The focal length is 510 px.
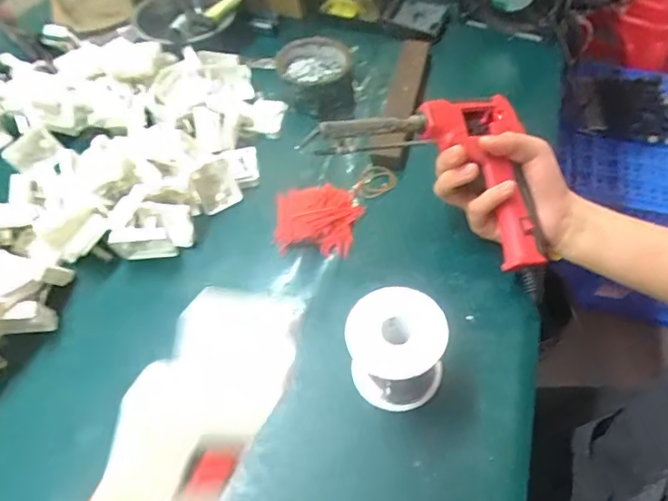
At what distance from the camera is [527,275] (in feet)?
1.306

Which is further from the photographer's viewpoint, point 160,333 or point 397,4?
point 397,4

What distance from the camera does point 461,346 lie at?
0.398 meters

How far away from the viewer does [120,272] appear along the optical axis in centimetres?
46.6

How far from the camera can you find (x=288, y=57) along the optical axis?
578mm

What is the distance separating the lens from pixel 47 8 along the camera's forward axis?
0.658m

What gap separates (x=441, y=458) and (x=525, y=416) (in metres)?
0.066

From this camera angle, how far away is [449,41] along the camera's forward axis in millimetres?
632

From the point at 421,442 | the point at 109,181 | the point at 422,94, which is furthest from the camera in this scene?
the point at 422,94

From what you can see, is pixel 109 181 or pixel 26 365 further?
pixel 109 181

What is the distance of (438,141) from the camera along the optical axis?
41.5cm

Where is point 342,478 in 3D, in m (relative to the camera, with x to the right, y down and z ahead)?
(0.006, 0.157, 0.351)

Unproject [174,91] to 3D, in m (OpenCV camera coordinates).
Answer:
(-0.163, -0.163, 0.532)

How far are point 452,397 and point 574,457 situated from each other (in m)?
0.153

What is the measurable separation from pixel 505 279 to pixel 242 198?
0.258m

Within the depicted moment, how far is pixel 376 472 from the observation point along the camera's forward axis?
0.351m

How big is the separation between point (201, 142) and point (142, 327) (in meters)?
0.192

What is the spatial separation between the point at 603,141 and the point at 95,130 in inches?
34.31

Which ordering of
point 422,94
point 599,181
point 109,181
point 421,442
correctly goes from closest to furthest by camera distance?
point 421,442
point 109,181
point 422,94
point 599,181

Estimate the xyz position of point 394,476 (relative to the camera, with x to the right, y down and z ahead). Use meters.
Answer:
(0.042, 0.155, 0.348)

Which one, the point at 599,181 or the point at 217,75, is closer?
the point at 217,75

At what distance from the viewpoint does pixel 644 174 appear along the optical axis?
92.5 cm

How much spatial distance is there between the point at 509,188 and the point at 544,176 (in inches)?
1.85
